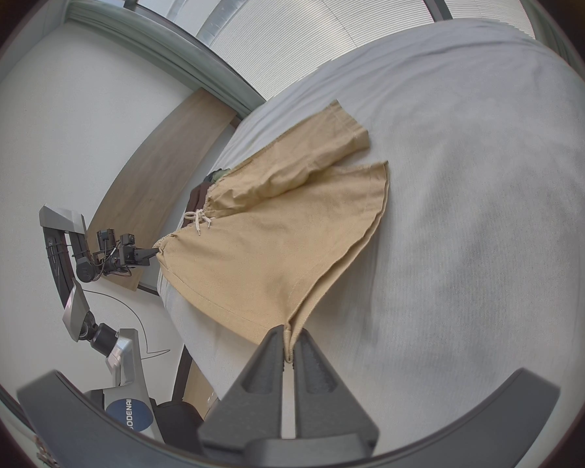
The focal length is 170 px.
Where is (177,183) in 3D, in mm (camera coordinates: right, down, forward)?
(-723, -323, 913)

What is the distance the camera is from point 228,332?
237 mm

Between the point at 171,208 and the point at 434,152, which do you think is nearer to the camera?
the point at 434,152

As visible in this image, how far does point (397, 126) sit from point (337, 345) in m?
0.288

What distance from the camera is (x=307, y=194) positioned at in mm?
235

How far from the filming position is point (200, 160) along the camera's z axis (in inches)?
40.38

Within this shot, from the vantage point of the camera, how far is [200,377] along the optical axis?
844mm

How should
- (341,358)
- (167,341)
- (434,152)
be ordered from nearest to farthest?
1. (341,358)
2. (434,152)
3. (167,341)

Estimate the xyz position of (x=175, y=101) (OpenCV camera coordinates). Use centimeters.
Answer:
(-89.0, -102.9, 92.1)

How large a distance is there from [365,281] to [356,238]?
0.041 meters

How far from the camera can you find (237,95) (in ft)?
3.479

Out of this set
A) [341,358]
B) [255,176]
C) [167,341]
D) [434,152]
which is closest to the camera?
[341,358]

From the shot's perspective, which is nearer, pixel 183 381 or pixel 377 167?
pixel 377 167

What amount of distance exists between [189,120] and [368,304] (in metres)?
1.456

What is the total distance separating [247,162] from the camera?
44.7 centimetres

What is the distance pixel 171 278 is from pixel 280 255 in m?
0.215

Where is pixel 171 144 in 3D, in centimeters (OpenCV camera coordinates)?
(-78.9, -59.1, 88.2)

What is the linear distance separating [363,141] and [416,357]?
261 millimetres

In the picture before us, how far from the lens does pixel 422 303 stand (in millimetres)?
108

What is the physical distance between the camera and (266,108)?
0.906 m

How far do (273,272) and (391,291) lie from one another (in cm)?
12.9

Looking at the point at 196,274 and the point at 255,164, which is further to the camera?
the point at 255,164

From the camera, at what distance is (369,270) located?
151 millimetres
